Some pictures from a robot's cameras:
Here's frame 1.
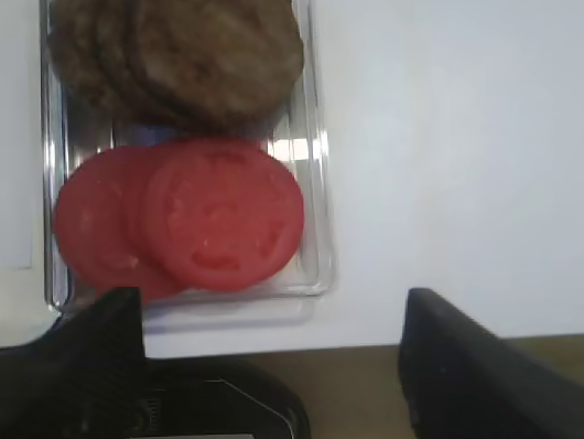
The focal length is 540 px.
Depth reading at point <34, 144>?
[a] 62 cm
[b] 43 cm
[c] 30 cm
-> c
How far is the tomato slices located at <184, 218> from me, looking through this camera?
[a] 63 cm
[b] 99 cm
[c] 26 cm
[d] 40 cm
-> c
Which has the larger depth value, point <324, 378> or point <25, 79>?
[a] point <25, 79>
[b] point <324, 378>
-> b
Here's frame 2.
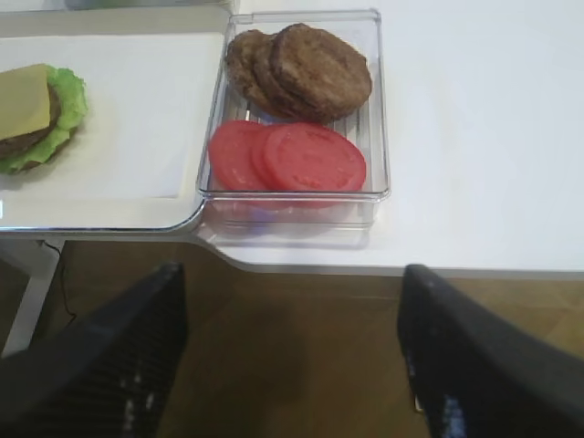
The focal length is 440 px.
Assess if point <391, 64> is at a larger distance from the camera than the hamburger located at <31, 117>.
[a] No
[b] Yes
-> b
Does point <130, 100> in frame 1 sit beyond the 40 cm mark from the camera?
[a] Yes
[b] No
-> b
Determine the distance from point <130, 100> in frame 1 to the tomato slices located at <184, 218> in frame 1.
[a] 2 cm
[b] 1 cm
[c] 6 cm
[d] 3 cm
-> c
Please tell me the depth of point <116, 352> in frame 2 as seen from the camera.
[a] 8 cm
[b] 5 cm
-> a
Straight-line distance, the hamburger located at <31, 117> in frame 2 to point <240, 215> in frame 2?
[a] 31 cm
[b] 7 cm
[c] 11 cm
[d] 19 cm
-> d
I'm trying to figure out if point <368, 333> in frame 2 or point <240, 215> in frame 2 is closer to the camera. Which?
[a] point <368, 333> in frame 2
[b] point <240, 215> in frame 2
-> b
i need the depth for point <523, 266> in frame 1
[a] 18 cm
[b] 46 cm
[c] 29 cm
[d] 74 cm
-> c
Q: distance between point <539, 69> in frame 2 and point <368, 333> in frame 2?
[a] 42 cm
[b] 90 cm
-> b
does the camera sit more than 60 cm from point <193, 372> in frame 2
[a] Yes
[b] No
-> a
